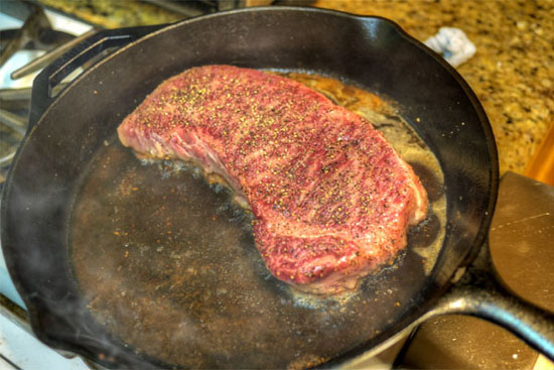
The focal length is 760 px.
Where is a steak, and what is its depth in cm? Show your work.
Pixel: (287, 168)
Endpoints: (157, 87), (405, 244)
Size in the image = sqrt((405 - 157)^2 + (244 - 87)^2) = 294 px
Physical size: about 18.4 cm
Depth = focal length * physical size / size in the image = 760 * 18.4 / 294 = 47.6 cm
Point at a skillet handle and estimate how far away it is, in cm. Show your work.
Pixel: (78, 62)
Endpoints: (31, 98), (164, 24)
Size in the image = sqrt((164 - 31)^2 + (98 - 24)^2) = 152 px
Physical size: about 10.1 cm
Depth = focal length * physical size / size in the image = 760 * 10.1 / 152 = 50.5 cm
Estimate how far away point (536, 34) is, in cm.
58.8
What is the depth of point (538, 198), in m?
0.485
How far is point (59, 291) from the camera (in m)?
0.467
